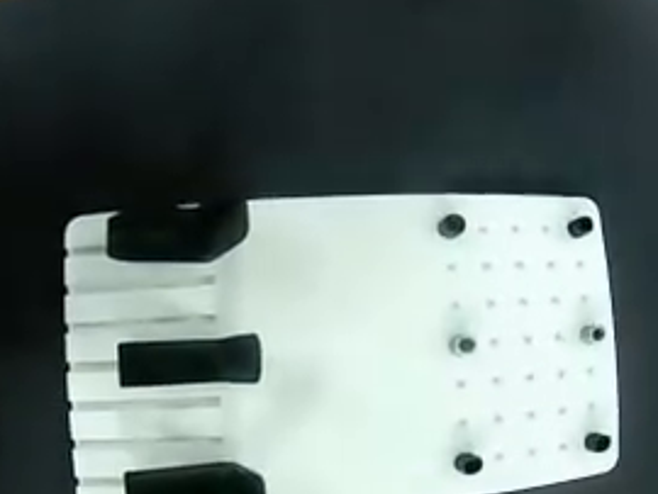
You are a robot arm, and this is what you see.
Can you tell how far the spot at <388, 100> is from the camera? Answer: Estimated at 28.4 cm.
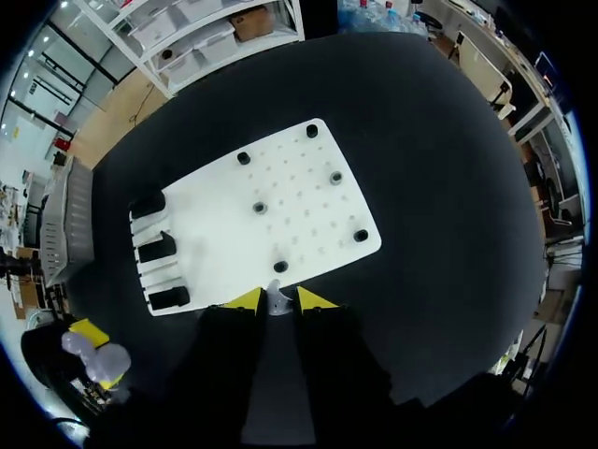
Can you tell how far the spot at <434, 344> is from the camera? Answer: Estimated at 14.9 cm.
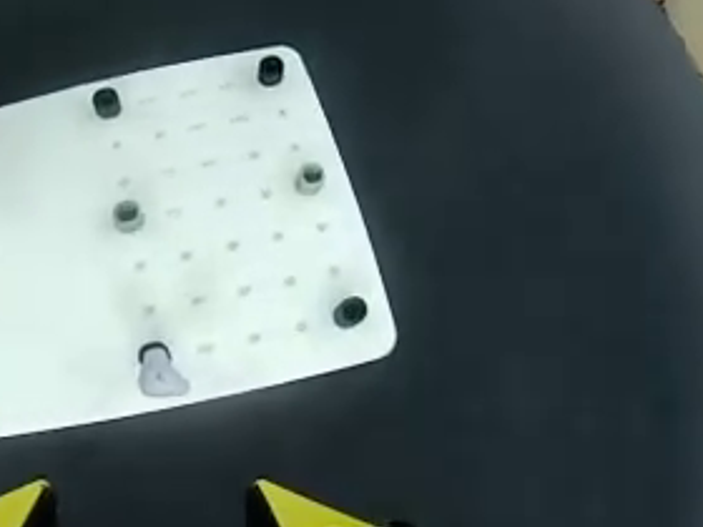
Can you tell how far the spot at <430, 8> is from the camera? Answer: Estimated at 29.8 cm.
